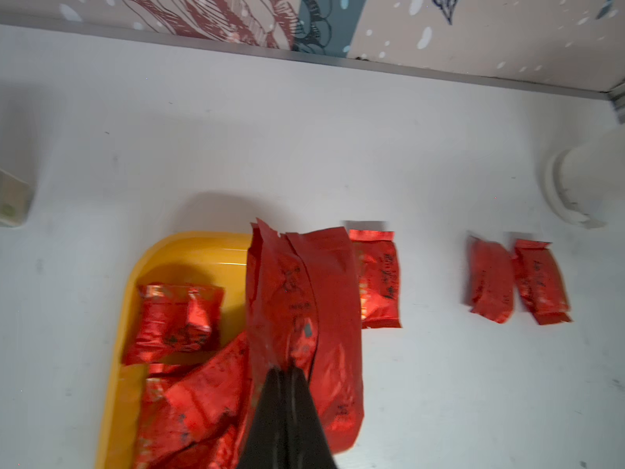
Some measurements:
Input: Estimate the camera's range to the box at <190, 252>. In centimeters, please. Number only.
Output: 22.6
Input: Roughly how far is the box at <190, 252> from the spot at <178, 91> in the actual scene? In centimeters, please. Number only.
Output: 19.5
Input: Camera-wise, the spot at <380, 292> or the spot at <433, 115>, which is closer?
Output: spot at <380, 292>
Input: Depth of the spot at <27, 186> from the viewer? In centimeters, please. Number only.
Output: 22.4
Input: Does the spot at <178, 91> lie beyond 20 centimetres of the camera? (Y/N)
Output: Y
Input: please estimate depth for the spot at <369, 220>
In centimeters, please. Number only.
Output: 33.6
